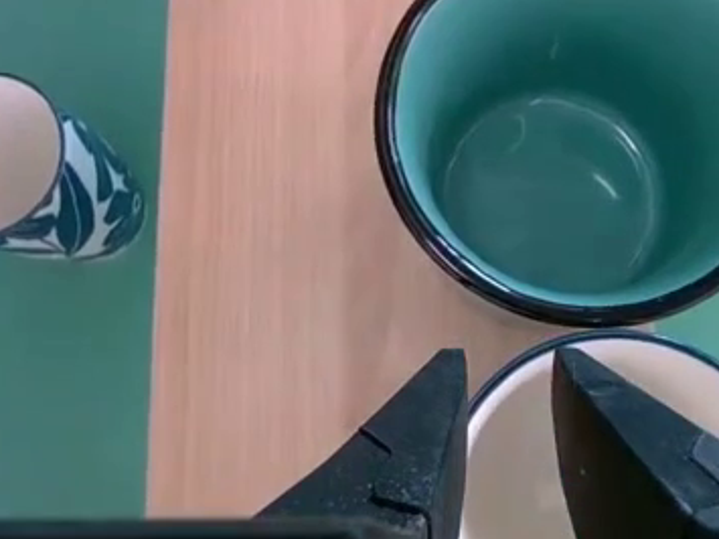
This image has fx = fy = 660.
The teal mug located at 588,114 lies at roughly 24.7 centimetres from the camera.
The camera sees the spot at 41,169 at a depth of 33.7 centimetres.
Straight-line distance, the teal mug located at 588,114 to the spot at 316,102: 11.1 centimetres.
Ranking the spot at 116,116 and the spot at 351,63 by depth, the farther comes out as the spot at 116,116.
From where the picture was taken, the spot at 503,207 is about 24.8 centimetres away.
